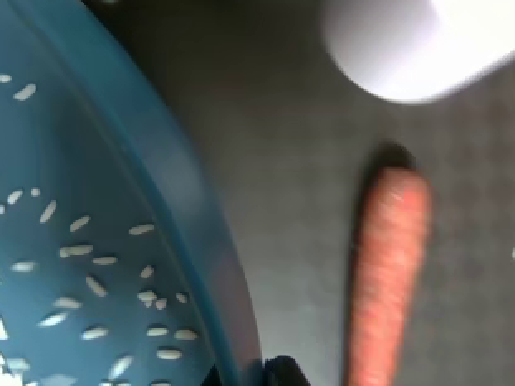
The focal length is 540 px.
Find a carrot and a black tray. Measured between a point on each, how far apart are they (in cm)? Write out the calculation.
Carrot: at (394, 231), depth ≈ 21.9 cm
Black tray: at (214, 19), depth ≈ 23.1 cm
Gap across the image ≈ 11.7 cm
Depth gap = 23.1 − 21.9 = 1.2 cm
Total distance = √(gap across the image² + depth gap²) = √(11.7² + 1.2²) = 11.8 cm
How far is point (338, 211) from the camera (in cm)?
24.0
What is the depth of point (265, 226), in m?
0.24
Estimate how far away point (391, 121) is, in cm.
24.0
